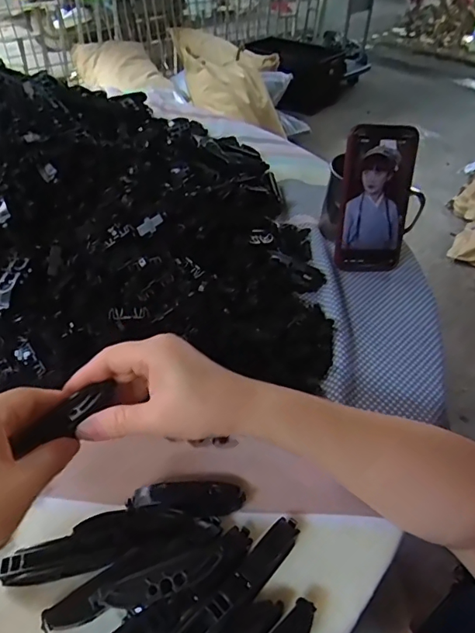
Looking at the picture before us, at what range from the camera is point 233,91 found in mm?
2277

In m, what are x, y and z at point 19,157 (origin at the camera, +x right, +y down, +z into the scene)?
(-0.209, -0.152, 0.478)

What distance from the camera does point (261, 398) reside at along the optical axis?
323 mm

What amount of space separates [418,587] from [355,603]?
312mm

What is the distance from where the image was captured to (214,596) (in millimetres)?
296

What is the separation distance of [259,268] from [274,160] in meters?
0.358

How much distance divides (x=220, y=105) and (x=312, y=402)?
218.1cm

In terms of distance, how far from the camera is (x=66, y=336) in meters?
0.424

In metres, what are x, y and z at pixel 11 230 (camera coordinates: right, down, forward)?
(-0.206, -0.078, 0.455)

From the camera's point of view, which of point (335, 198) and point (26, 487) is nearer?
point (26, 487)

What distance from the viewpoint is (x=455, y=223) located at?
239.8cm

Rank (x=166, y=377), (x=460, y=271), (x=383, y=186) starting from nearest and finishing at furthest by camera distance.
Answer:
(x=166, y=377), (x=383, y=186), (x=460, y=271)

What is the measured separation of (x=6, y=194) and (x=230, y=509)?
1.095 feet

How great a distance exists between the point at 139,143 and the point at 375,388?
1.137 feet

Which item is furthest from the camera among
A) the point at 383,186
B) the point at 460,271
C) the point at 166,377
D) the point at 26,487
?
the point at 460,271

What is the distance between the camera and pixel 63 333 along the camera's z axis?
1.393 feet

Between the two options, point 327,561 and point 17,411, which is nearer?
point 17,411

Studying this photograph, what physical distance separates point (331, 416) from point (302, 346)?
12.7 centimetres

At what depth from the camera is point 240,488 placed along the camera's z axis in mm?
369

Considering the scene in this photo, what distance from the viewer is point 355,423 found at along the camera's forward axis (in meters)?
0.339

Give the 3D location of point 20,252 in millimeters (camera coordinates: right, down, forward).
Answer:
(-196, -58, 453)

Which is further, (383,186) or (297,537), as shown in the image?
(383,186)

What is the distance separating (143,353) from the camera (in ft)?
1.051
